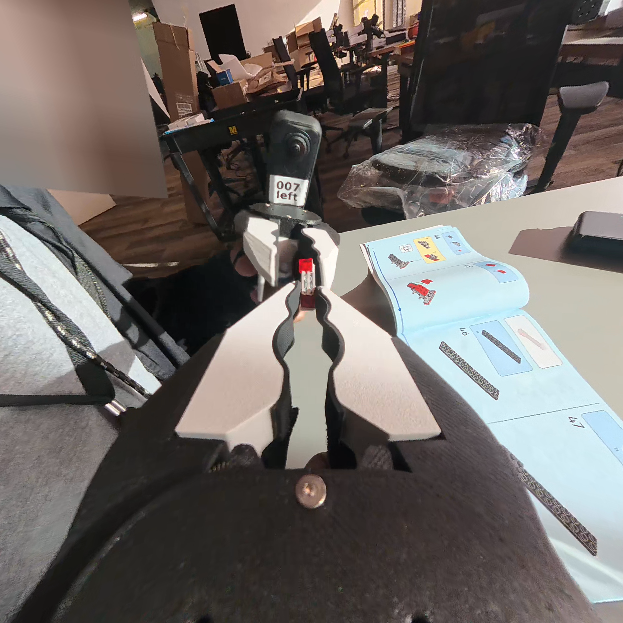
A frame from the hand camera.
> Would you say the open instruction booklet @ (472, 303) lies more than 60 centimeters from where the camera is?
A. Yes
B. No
B
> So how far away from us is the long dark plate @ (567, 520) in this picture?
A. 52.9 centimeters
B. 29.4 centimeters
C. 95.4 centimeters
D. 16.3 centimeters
D
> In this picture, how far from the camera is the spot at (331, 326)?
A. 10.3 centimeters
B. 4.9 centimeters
A
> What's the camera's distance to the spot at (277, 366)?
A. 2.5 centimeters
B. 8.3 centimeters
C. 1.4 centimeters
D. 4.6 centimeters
B
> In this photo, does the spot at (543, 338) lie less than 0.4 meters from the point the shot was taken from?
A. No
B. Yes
B
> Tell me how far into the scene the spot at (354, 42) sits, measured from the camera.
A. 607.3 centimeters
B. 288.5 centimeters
B
